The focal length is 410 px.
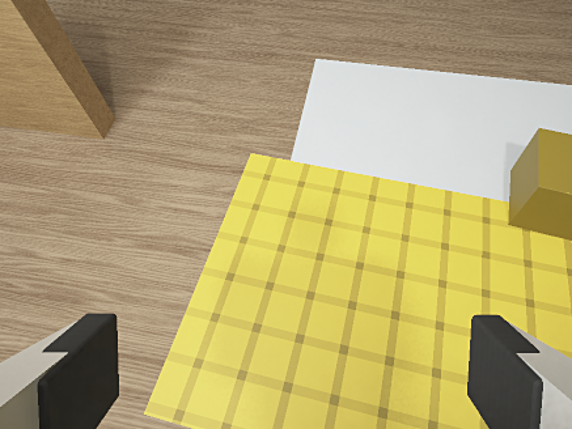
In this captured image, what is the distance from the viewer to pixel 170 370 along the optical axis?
29.2cm

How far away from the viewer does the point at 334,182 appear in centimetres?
35.6

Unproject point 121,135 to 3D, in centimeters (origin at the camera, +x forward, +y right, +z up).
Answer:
(130.5, -51.0, 25.1)

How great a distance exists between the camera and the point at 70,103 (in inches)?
46.16

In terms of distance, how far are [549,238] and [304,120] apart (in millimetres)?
233

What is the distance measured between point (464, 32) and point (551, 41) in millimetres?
316

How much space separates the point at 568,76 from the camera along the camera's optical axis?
51.77 inches

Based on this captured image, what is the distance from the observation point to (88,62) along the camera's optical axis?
1.489 meters

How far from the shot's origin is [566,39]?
4.614 ft

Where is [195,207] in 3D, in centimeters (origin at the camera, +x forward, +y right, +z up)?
(115.8, -24.6, 2.4)

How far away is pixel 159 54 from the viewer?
1489 mm

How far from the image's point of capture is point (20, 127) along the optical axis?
1335 millimetres
